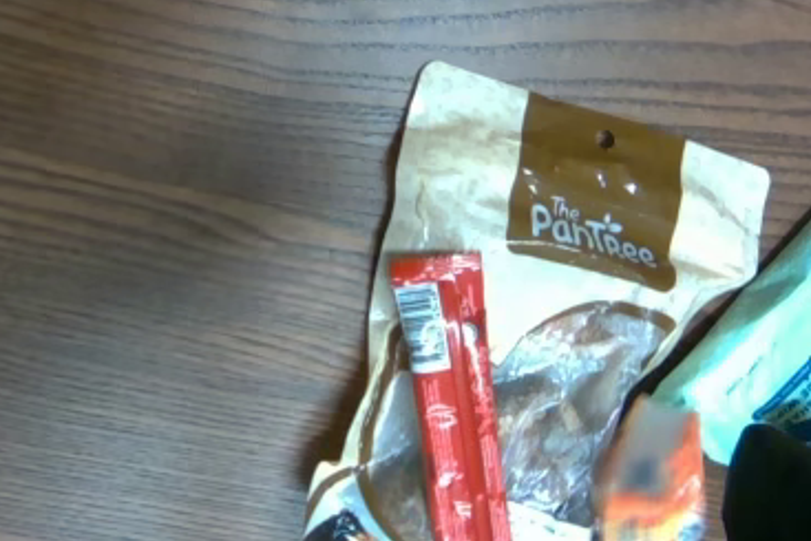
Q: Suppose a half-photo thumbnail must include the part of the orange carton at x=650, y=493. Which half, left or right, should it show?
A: Right
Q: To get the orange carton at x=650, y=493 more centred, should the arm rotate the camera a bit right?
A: Yes
